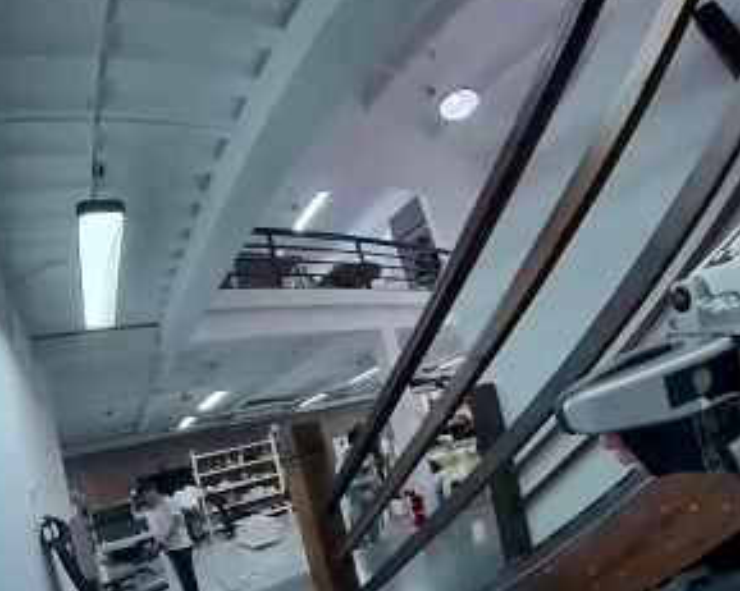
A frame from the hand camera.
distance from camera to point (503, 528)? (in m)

2.162 meters

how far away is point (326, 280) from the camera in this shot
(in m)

4.930 meters

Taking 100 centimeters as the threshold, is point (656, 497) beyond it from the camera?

no

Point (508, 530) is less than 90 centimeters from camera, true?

no

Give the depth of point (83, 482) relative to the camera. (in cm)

438.4 centimeters

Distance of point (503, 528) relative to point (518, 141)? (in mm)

2310 millimeters

